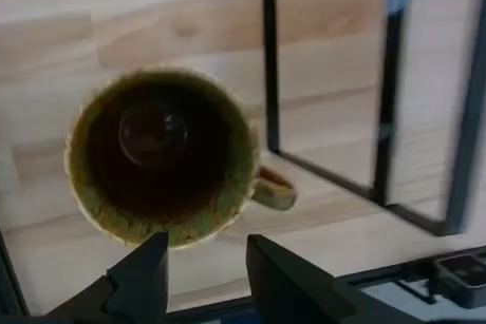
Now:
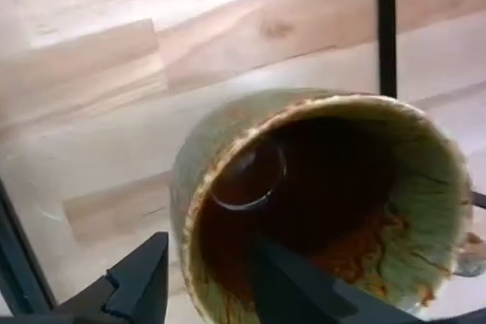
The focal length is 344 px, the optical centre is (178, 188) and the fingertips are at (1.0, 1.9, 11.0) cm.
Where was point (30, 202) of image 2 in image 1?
out of view
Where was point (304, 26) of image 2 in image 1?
[209, 31]
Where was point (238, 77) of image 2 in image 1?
[154, 63]
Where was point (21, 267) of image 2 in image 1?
out of view
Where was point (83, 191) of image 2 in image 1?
[28, 140]
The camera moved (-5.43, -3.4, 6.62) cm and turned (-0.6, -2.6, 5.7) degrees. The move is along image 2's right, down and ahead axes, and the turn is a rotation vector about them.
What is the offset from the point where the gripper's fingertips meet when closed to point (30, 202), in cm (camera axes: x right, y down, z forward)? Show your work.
Same point in image 1: out of view, so can't triangulate
Estimated depth ~ 22.7 cm
Right of the camera = (x - centre x) * depth / focal length = (30 - 178) * 22.7 / 344 = -9.8 cm
Down from the camera = (y - centre y) * depth / focal length = (202 - 188) * 22.7 / 344 = 0.9 cm
Offset = (right, down, depth) - fingertips = (-9.8, 0.9, 22.7) - (1.0, 1.9, 11.0) = (-10.8, -1.0, 11.7) cm
If I closed now, would that point be between the fingertips? no
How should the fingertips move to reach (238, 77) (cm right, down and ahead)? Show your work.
Same point in image 1: (154, 63)
Lens distortion: small
Without the rotation = (154, 63) rotated by (0.6, 2.6, -5.7) degrees = (157, 62)
Shift in x = 157 - 238 = -81 px
Pixels from centre = 157 - 178 = -21 px
Depth = (focal length * move right - pixels from centre * move ahead) / shift = (344 * (-5.43) - (-21) * 6.62) / (-81) = (-1867.92 - (-139.02)) / (-81) = -1728.9 / (-81) = 21.3 cm
Right of the camera = (x - centre x) * depth / focal length = (238 - 178) * 21.3 / 344 = 3.7 cm
Down from the camera = (y - centre y) * depth / focal length = (77 - 188) * 21.3 / 344 = -6.9 cm
Offset = (right, down, depth) - fingertips = (3.7, -6.9, 21.3) - (1.0, 1.9, 11.0) = (2.7, -8.8, 10.3) cm
If I closed now, would that point be between the fingertips? no
